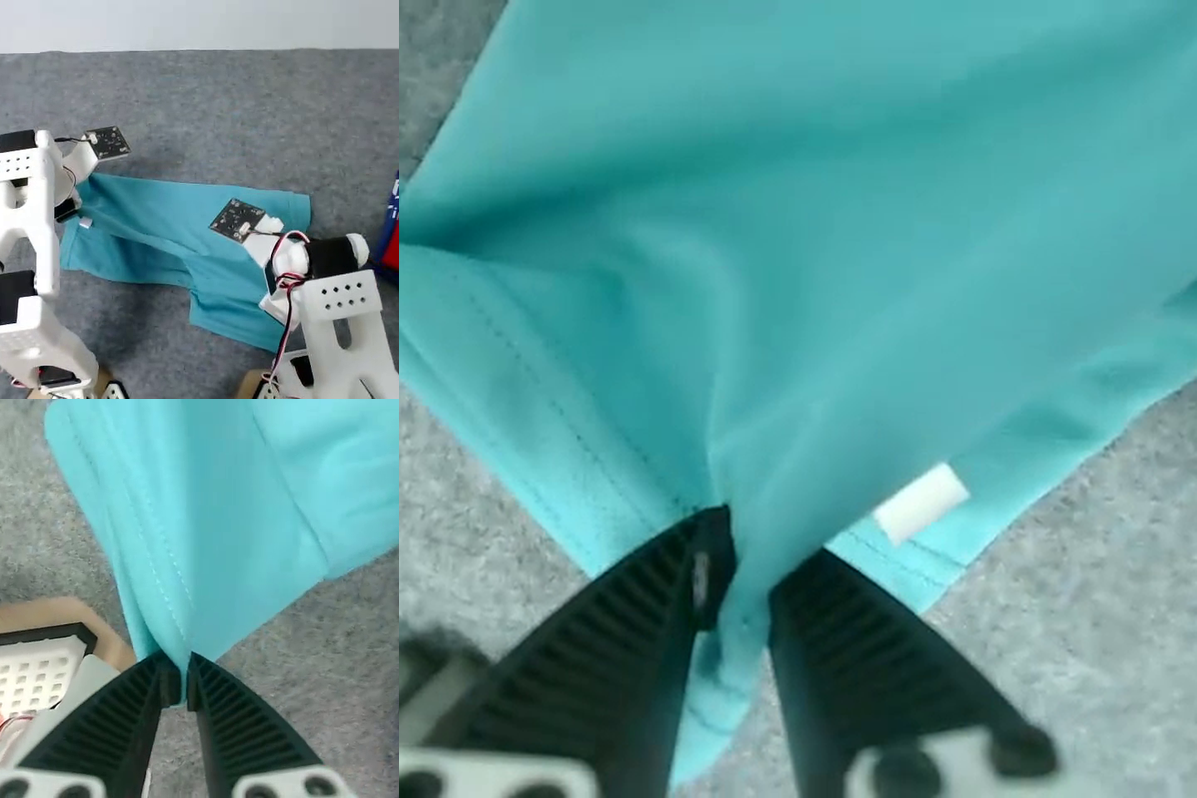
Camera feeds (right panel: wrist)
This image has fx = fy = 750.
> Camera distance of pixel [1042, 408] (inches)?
Maybe 6in.
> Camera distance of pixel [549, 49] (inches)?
Maybe 5in.
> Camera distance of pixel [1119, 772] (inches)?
Maybe 8in.
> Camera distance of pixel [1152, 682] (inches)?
Maybe 8in.
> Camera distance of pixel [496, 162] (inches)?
Maybe 5in.
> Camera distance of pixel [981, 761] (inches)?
Maybe 3in.
